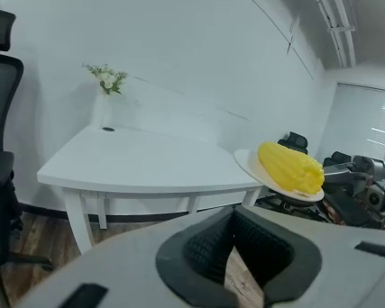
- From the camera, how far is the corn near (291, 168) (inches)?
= 5.0
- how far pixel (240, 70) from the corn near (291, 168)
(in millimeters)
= 1194
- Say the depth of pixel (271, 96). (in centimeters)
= 125.7
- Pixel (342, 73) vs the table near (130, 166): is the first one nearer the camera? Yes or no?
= No
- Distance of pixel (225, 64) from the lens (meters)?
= 0.943
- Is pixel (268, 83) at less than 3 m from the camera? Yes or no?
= Yes
